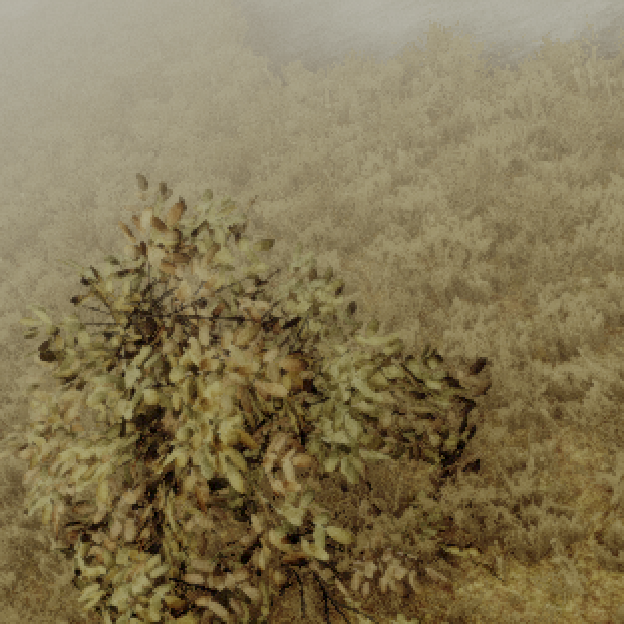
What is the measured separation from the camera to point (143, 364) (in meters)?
3.12

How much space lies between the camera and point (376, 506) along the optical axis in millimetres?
4027

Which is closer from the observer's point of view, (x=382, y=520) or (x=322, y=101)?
(x=382, y=520)

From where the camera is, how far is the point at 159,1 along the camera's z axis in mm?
18899

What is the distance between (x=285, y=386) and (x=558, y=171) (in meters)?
4.80

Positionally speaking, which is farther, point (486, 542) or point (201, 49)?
point (201, 49)

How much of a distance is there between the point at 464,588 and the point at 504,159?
439 cm

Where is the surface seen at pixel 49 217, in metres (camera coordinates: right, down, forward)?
(-4.42, -1.58, 10.20)

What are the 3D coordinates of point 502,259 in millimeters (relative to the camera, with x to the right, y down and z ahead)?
(1651, -460, 6184)

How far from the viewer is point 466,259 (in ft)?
21.0

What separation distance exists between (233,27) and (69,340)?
13818 mm

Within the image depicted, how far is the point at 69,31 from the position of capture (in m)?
21.6

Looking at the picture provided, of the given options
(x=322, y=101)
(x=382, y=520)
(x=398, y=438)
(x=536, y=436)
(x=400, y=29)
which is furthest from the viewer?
(x=400, y=29)

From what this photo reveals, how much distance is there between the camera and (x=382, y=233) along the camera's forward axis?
7311 millimetres

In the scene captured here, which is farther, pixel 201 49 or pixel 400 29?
pixel 201 49

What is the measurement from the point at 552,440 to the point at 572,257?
6.34ft

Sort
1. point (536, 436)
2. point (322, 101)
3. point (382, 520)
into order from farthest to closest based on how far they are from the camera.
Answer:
point (322, 101) → point (536, 436) → point (382, 520)

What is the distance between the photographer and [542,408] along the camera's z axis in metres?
4.87

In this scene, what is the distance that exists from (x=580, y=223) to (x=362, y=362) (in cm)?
391

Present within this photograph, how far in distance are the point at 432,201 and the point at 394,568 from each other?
162 inches

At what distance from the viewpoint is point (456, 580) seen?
429 cm

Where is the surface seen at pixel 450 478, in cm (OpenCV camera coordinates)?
(82, 104, 415)

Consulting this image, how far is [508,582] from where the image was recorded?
4.20m
